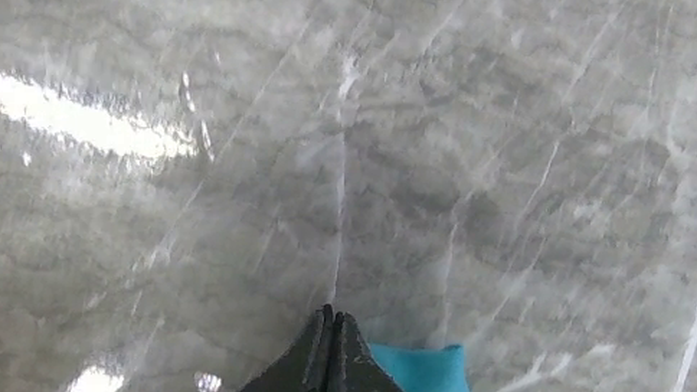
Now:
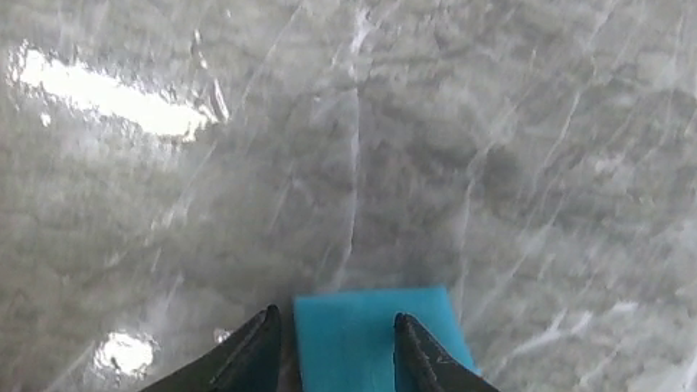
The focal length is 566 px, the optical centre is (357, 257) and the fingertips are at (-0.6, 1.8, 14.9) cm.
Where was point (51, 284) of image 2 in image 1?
[25, 327]
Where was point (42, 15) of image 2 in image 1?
[28, 53]
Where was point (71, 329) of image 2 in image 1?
[45, 373]
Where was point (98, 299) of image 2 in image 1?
[75, 341]
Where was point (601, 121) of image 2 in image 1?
[579, 169]
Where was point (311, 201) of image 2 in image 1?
[296, 243]
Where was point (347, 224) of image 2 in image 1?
[332, 266]
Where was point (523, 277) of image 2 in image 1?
[504, 320]
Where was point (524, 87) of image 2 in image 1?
[506, 135]
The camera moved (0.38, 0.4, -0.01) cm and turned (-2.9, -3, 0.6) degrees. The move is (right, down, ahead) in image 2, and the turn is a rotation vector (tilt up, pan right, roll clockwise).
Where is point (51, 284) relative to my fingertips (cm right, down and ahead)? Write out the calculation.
In image 1: (25, 327)
Lens distortion: small
Without the rotation = (25, 327) rotated by (2.9, 3, -0.6) degrees = (66, 300)
Parallax in y = 300 - 284 = 16 px
Pixels from centre = 300 - 257 = 43 px
Depth = (focal length × move down - pixels from centre × move ahead) / parallax = (566 × 0.4 - 43 × (-0.01)) / 16 = (226.4 - (-0.43)) / 16 = 226.83 / 16 = 14.2 cm
Right of the camera = (x - centre x) × depth / focal length = (51 - 357) × 14.2 / 566 = -7.7 cm
Down from the camera = (y - centre y) × depth / focal length = (284 - 257) × 14.2 / 566 = 0.7 cm
Offset = (right, down, depth) - fingertips = (-7.7, 0.7, 14.2) - (-0.6, 1.8, 14.9) = (-7.1, -1.1, -0.7) cm
Is that point where the fingertips would close? no
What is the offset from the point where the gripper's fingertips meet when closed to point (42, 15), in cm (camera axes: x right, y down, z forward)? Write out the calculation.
In image 1: (28, 53)
Lens distortion: small
Without the rotation = (28, 53) rotated by (2.9, 3, -0.6) degrees = (58, 30)
Parallax in x = 58 - 42 = 16 px
Pixels from centre = 58 - 357 = -299 px
Depth = (focal length × move right - pixels from centre × move ahead) / parallax = (566 × 0.38 - (-299) × (-0.01)) / 16 = (215.08 - 2.99) / 16 = 212.09 / 16 = 13.3 cm
Right of the camera ≈ -7.6 cm
Down from the camera ≈ -5.7 cm
Offset = (right, down, depth) - fingertips = (-7.6, -5.7, 13.3) - (-0.6, 1.8, 14.9) = (-7.0, -7.5, -1.6) cm
Is that point where the fingertips would close? no
